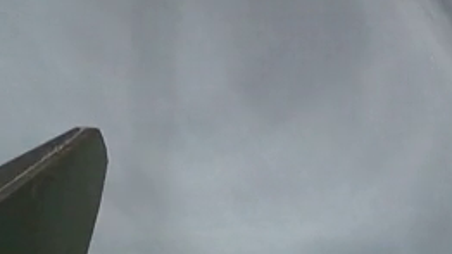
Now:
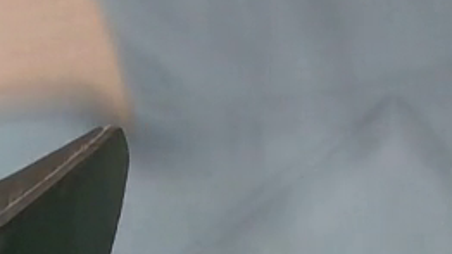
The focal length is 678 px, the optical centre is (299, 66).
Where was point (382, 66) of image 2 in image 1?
[221, 21]
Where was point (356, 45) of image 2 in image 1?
out of view
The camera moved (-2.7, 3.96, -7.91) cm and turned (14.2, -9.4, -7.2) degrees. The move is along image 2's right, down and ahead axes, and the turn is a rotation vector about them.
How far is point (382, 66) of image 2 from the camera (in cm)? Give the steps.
Match in image 1: (221, 21)
Lens distortion: small
Without the rotation = (221, 21) rotated by (-14.2, 9.4, 7.2) degrees = (328, 188)
Shift in y = 188 - 66 = 122 px
Pixels from centre = 188 - 66 = 122 px
Depth = (focal length * move down - pixels from centre * move ahead) / shift = (678 * 3.96 - 122 * (-7.91)) / 122 = (2684.88 - (-965.02)) / 122 = 3649.9 / 122 = 29.9 cm
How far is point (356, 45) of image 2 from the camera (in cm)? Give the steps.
Match in image 1: out of view, so can't triangulate
Estimated depth ≈ 30.1 cm
